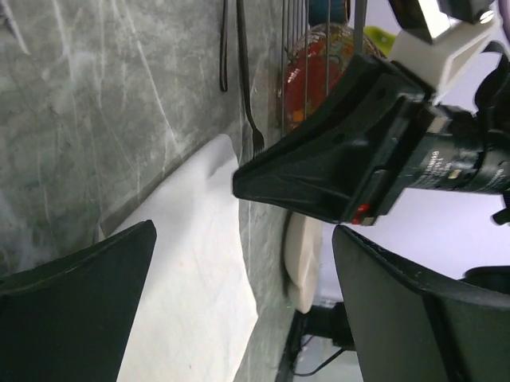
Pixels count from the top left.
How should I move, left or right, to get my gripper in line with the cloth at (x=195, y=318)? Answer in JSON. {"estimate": "left"}
